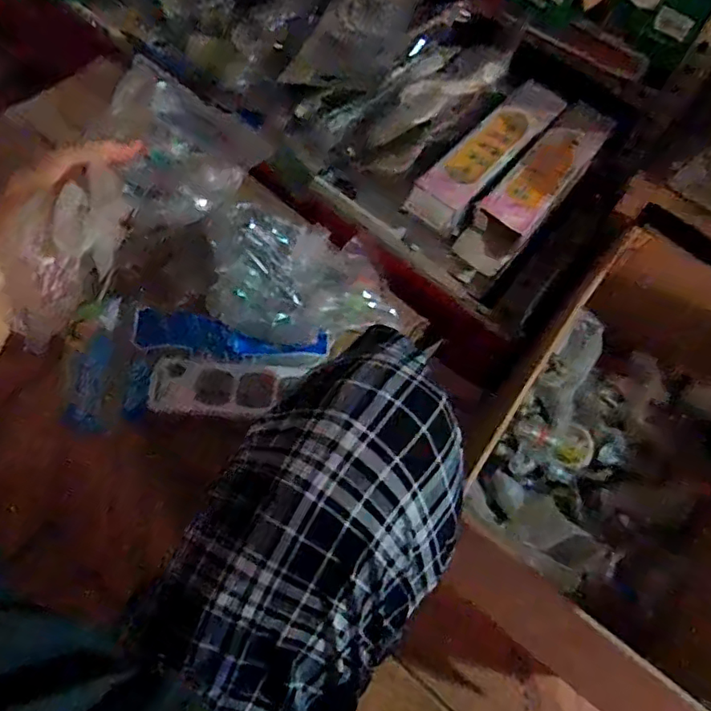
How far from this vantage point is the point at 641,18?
581 mm

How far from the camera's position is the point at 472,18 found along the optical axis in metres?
0.622

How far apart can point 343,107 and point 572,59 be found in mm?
268

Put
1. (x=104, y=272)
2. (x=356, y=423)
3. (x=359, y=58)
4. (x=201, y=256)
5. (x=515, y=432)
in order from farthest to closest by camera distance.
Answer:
(x=515, y=432)
(x=359, y=58)
(x=201, y=256)
(x=104, y=272)
(x=356, y=423)

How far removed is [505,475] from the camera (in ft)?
2.274

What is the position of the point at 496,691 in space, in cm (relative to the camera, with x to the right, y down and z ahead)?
(16.9, 40.3, 67.0)

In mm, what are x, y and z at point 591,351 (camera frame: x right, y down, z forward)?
(300, -5, 711)

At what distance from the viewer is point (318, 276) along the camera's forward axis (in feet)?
1.888

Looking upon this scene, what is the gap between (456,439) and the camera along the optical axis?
36.7 cm

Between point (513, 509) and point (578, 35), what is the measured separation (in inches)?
21.52

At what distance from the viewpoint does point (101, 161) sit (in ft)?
1.443

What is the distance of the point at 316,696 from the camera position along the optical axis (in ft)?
1.203

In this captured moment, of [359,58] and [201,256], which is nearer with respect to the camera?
[201,256]

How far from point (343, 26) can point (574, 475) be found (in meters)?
0.587

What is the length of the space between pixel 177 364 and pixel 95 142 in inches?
8.00

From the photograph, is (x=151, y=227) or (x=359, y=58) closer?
(x=151, y=227)

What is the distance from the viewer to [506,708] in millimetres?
672

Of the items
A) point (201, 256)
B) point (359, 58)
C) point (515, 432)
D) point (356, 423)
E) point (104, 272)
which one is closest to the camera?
point (356, 423)

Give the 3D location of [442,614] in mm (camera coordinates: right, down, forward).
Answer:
(109, 324, 700)

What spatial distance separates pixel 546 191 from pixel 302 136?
0.272m

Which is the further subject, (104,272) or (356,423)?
(104,272)

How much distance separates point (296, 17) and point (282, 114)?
103 millimetres

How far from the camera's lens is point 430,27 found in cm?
61.0
